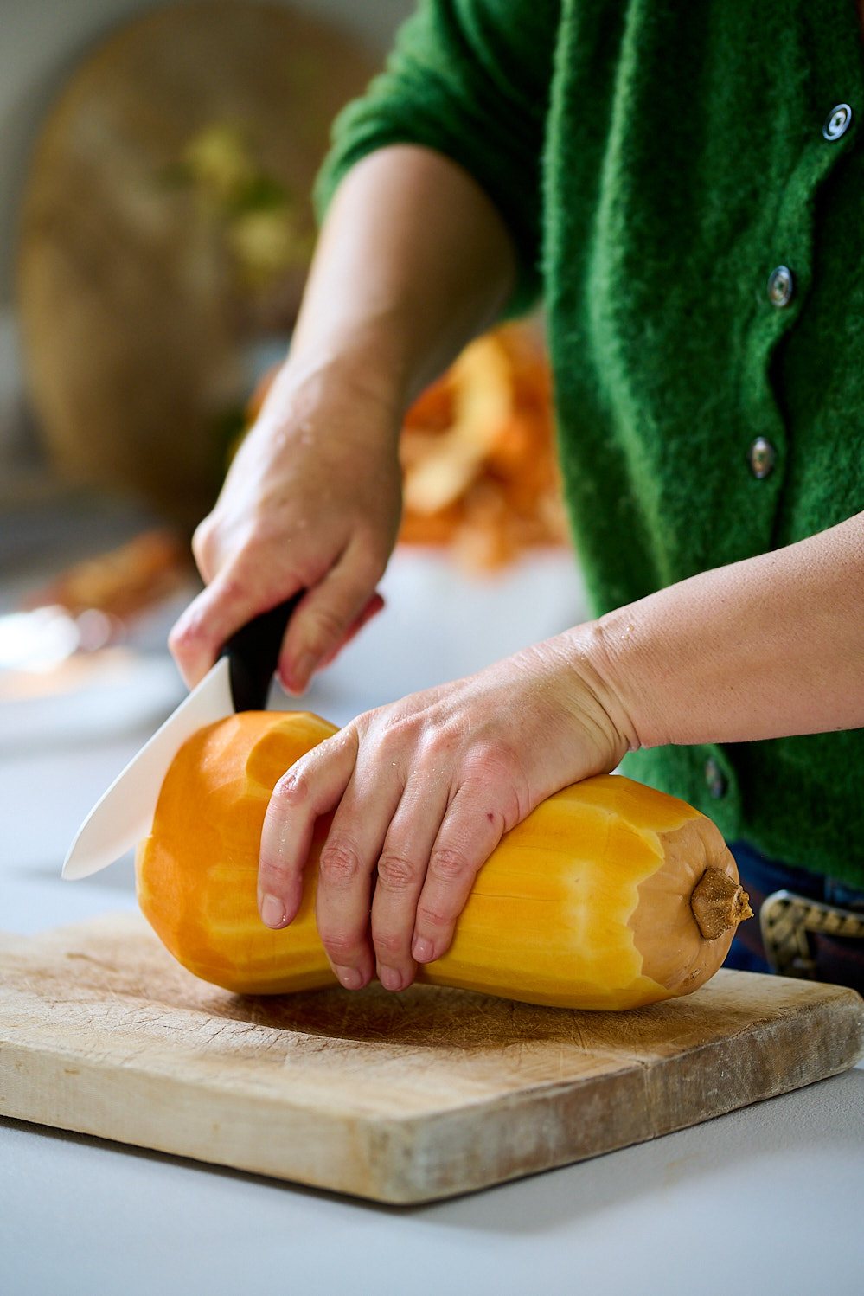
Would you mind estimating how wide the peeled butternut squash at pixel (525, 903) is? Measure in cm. 10.8
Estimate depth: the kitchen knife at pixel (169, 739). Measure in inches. 32.6
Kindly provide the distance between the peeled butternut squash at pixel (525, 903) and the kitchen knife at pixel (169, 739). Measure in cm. 18.2
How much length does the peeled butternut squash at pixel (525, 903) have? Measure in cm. 24.0
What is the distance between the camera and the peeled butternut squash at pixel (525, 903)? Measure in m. 0.744
